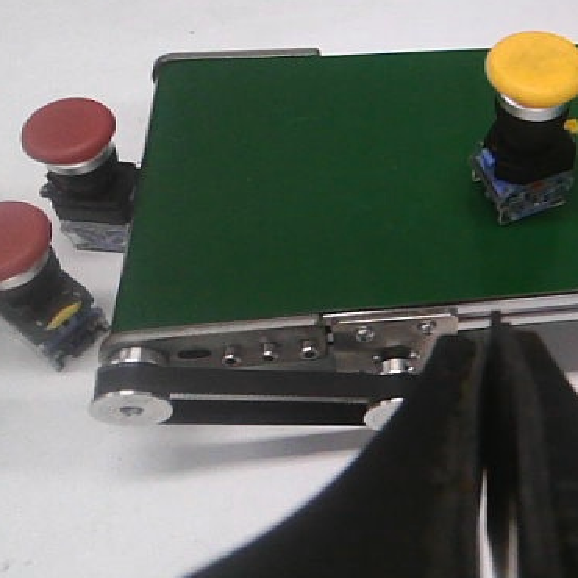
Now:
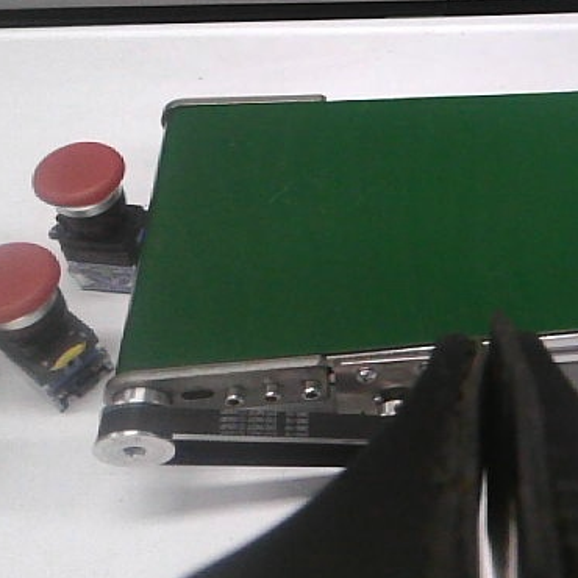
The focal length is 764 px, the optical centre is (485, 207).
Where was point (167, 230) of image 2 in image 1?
[160, 188]
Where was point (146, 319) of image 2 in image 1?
[139, 279]
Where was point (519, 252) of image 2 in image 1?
[519, 210]
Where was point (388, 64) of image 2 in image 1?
[384, 18]
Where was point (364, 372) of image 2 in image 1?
[362, 331]
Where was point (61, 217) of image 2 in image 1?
[52, 175]
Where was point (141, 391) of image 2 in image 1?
[136, 350]
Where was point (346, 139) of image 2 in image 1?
[341, 95]
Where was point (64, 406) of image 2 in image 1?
[61, 366]
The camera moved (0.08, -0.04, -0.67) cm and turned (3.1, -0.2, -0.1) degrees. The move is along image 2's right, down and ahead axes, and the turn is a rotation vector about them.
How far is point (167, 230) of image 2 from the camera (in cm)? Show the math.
Match in image 1: (160, 188)
Lens distortion: small
With the camera's turn undone = (160, 188) rotated by (-3.1, 0.2, 0.1) degrees = (163, 229)
Disparity in x = 163 - 167 = -4 px, too small to triangulate
Depth by eye ≈ 33.4 cm
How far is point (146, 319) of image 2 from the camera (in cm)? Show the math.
Match in image 1: (139, 279)
Lens distortion: small
With the camera's turn undone = (139, 279) rotated by (-3.1, 0.2, 0.1) degrees = (140, 320)
Disparity in x = 140 - 146 = -6 px, too small to triangulate
Depth by eye ≈ 30.3 cm
